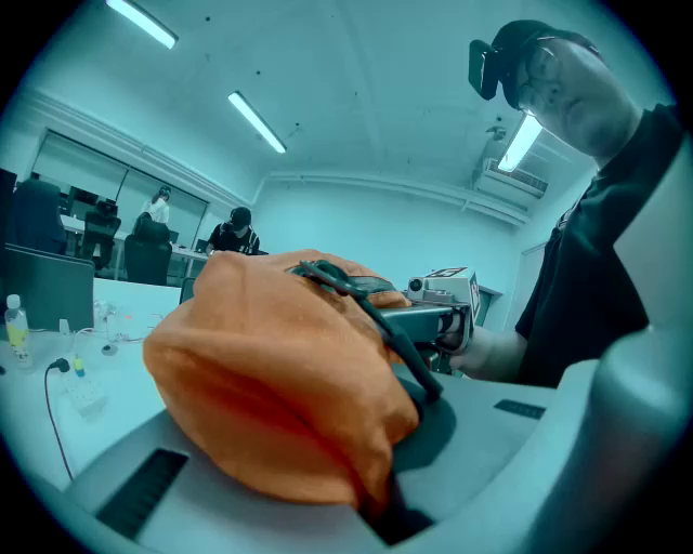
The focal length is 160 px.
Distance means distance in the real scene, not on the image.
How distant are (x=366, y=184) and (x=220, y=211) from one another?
9.806 feet

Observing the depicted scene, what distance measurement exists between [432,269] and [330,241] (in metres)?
1.596

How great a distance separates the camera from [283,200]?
9.560 ft

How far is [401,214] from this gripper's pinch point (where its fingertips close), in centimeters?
260.2

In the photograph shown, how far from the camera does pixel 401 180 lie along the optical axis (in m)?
2.121

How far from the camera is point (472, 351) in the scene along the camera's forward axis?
0.183 m

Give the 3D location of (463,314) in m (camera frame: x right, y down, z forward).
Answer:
(0.146, 0.046, 0.175)

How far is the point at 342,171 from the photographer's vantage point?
2422 mm

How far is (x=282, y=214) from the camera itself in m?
2.875

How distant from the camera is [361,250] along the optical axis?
244.2 centimetres

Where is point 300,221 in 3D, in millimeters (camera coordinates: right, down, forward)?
(-814, -1000, 2760)

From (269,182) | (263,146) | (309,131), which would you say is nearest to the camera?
(309,131)

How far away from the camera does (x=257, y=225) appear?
2.994 metres

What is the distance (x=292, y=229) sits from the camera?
2772mm

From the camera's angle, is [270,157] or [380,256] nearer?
[380,256]

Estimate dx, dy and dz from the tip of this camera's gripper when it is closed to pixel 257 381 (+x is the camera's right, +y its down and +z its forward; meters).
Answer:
(-0.044, -0.012, -0.055)

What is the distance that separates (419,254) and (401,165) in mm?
1521

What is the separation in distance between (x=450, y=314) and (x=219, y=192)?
12.264 feet

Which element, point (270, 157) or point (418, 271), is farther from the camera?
point (270, 157)

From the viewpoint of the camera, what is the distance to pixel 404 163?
2.248 m

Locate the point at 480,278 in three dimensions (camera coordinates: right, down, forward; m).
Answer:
(1.914, 0.017, 1.964)

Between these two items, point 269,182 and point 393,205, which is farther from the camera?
point 269,182

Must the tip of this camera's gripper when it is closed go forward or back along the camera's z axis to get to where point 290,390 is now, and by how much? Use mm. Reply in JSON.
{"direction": "back", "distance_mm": 55}

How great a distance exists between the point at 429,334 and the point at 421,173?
3.019 m

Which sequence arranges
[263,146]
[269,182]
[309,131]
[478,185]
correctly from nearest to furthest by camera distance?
[478,185], [309,131], [263,146], [269,182]

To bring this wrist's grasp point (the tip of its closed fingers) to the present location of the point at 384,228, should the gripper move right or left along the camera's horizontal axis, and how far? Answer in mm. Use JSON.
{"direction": "right", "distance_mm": 576}

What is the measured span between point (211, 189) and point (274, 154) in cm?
139.4
